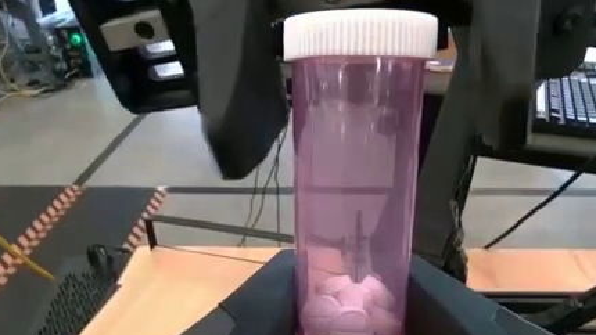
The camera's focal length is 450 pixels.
(1) Find the distance between the spot at pixel (179, 128) and the camera.
A: 200 inches
B: 124 inches
Solution: B
(2) Find the distance between the spot at pixel (32, 101) and the camera.
A: 294 inches
B: 206 inches
C: 420 inches
D: 144 inches
Solution: D
(3) Find the distance between the spot at pixel (562, 158) and the camera.
A: 46 inches
B: 32 inches
C: 67 inches
D: 22 inches
Solution: B
(4) Find the distance between the spot at pixel (128, 21) and the camera.
A: 3 inches
B: 6 inches
C: 16 inches
D: 10 inches
Solution: B
(5) Find the distance between the spot at pixel (553, 176) and the camera.
A: 153 inches
B: 94 inches
Solution: B
(6) Find the distance between the spot at pixel (424, 38) and the camera.
A: 6 inches
B: 3 inches
C: 2 inches
D: 12 inches
Solution: B
